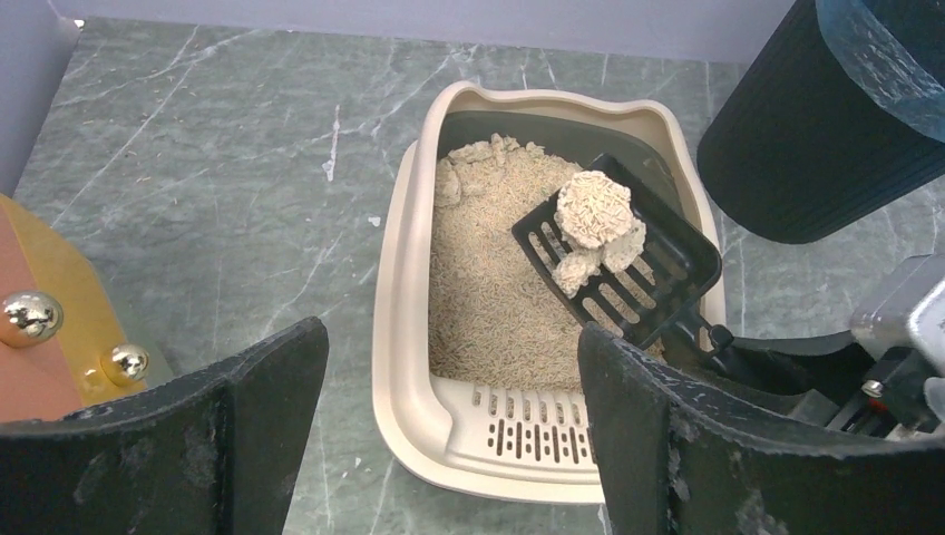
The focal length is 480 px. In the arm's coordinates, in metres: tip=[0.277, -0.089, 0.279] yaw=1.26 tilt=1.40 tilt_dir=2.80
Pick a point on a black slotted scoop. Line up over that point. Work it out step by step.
Black slotted scoop: at (641, 301)
Spot straight below the gripper: (415, 436)
Gap right in the image ≈ 0.144 m
Gap up in the image ≈ 0.084 m
Image right, in the arm's axes = (cos(yaw), sin(yaw)) = (cos(1.26), sin(1.26)) = (0.306, 0.952)
Image up, in the arm's axes = (-sin(yaw), cos(yaw)) = (-0.952, 0.306)
Move = gap right · image right + gap up · image up = 0.144 · (0.306, 0.952) + 0.084 · (-0.952, 0.306) = (-0.036, 0.163) m
Goal = tip + move = (0.277, -0.089) + (-0.036, 0.163) = (0.241, 0.074) m
Distance to move = √((-0.036)² + 0.163²) = 0.167 m
Lined up before moving (within 0.02 m)? 0.167 ≥ 0.02, so no
